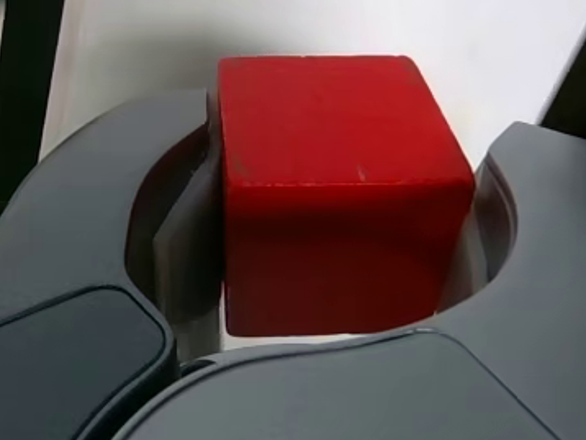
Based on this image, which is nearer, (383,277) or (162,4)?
(383,277)

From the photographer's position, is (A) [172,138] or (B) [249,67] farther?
(B) [249,67]

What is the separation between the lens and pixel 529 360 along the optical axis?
0.066 metres

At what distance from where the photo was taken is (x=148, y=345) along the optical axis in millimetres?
69

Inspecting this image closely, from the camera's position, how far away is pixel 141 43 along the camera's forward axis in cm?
22.0

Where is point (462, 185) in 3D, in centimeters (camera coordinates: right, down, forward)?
(2.5, -0.5, 9.9)

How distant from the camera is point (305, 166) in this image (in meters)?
0.099

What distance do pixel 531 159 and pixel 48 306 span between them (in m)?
0.067

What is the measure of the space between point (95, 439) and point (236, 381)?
15 mm

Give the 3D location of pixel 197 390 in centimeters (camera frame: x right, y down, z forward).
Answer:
(-0.9, 1.6, 6.1)

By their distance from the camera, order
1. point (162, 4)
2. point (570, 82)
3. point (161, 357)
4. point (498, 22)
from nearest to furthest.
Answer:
point (161, 357) → point (162, 4) → point (498, 22) → point (570, 82)

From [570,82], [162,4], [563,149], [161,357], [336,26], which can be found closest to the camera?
[161,357]

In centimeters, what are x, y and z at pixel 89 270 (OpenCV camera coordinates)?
(-2.5, 0.6, 7.6)

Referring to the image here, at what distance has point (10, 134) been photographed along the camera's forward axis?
216 mm

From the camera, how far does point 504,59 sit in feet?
0.979

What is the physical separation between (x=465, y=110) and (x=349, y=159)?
22.0 cm

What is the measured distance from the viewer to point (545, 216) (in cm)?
8.2

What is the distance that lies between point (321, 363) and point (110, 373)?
0.022m

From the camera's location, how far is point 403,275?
11.0cm

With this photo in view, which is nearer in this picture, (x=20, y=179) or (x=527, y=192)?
(x=527, y=192)

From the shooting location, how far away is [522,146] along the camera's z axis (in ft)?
0.312

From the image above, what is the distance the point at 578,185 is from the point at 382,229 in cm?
2.8

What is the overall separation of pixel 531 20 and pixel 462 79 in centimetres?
3.9
